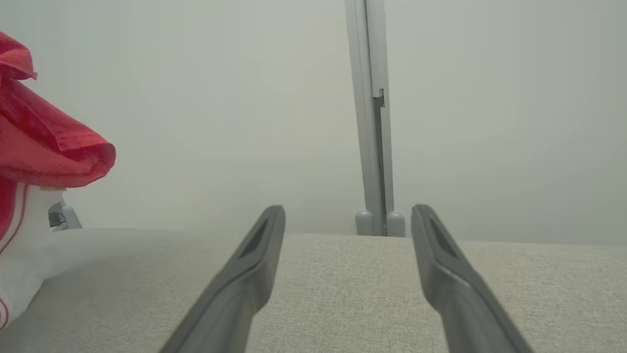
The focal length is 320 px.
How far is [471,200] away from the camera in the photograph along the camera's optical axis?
59.8 centimetres

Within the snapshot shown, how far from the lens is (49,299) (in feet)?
1.122

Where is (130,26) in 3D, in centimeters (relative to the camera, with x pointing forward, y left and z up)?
(72.2, 39.6, 32.5)

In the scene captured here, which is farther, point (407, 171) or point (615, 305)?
point (407, 171)

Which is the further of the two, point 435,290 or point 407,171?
point 407,171

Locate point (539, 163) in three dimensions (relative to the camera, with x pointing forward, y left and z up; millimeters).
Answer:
(530, -406, 24)

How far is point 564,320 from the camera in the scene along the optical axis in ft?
0.695

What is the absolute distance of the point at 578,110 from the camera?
48.2 cm

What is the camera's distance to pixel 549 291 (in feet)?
0.797

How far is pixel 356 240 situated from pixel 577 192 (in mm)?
451

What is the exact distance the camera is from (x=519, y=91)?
1.661 ft

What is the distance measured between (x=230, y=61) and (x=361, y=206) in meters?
0.411

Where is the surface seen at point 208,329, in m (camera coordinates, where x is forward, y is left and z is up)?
(0.064, 0.021, -0.031)

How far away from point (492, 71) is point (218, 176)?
63.1 cm

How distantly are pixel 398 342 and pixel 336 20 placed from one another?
1.778 ft

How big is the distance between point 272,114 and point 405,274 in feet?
1.591

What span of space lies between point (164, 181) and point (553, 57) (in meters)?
0.888

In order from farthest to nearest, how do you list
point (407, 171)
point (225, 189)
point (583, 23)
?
1. point (225, 189)
2. point (407, 171)
3. point (583, 23)

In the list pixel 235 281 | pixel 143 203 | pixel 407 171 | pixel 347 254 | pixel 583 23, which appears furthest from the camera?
pixel 143 203

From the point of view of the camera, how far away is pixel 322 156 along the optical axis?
0.683 m

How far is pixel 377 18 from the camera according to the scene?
554 millimetres

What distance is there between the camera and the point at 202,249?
1.330 ft

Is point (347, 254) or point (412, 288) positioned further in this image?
point (347, 254)
